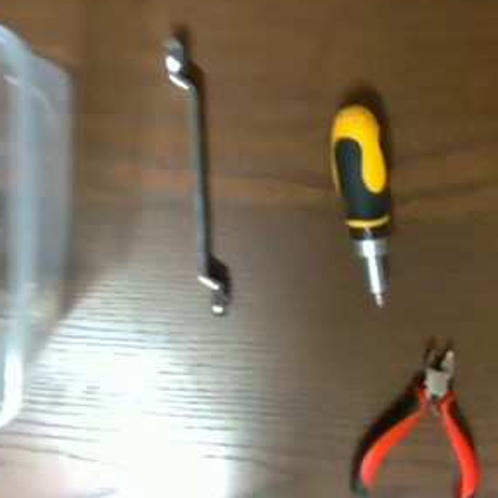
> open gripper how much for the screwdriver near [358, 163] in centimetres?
2.4cm
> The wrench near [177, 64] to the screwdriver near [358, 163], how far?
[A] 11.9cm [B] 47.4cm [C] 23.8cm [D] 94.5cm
A
